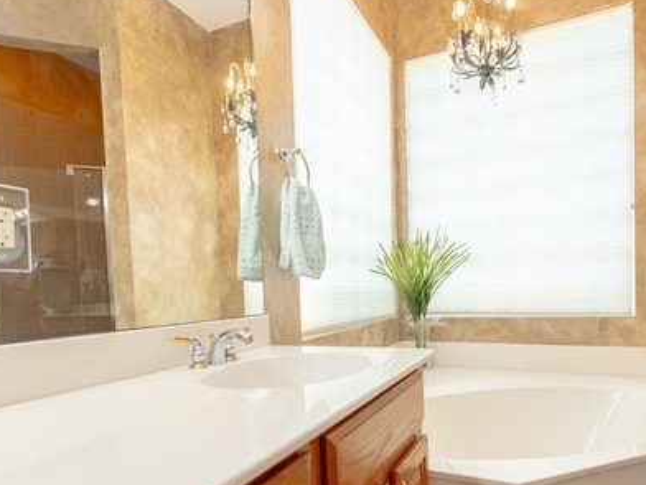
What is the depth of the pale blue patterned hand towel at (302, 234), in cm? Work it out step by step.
Opposite edges: (304, 181), (302, 277)
Physical size ~ 34.1 cm
Apparent size = sqrt((304 - 302)**2 + (277 - 181)**2) = 96 px
Focal length ~ 470 px
Depth = focal length * physical size / apparent size = 470 * 34.1 / 96 = 166.9 cm
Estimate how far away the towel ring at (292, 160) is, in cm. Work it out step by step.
Opposite edges: (286, 148), (308, 186)
Physical size ~ 16.3 cm
Apparent size = sqrt((308 - 286)**2 + (186 - 148)**2) = 44 px
Depth = focal length * physical size / apparent size = 470 * 16.3 / 44 = 174.1 cm
